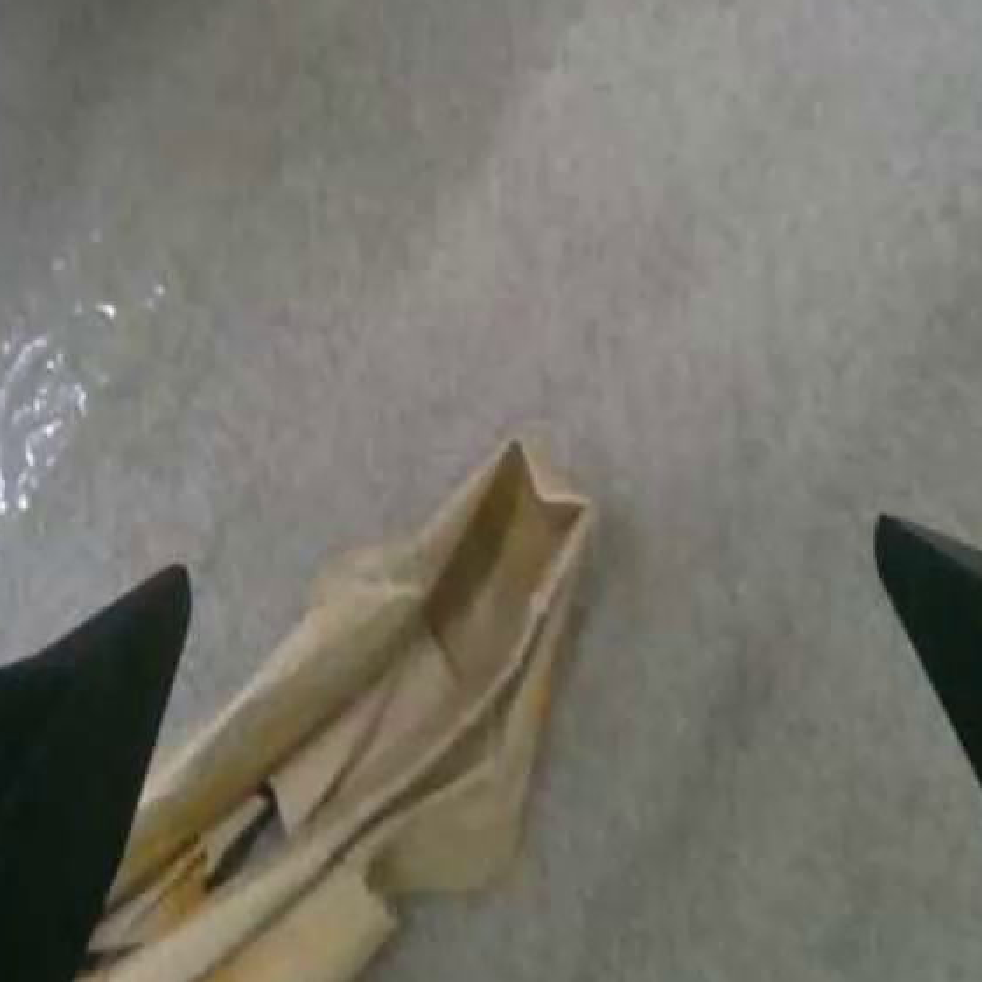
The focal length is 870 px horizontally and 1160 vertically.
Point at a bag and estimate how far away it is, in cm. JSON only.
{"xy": [382, 762], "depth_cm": 21.1}
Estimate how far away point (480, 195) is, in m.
0.282
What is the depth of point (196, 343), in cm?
28.6
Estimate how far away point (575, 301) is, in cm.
26.8
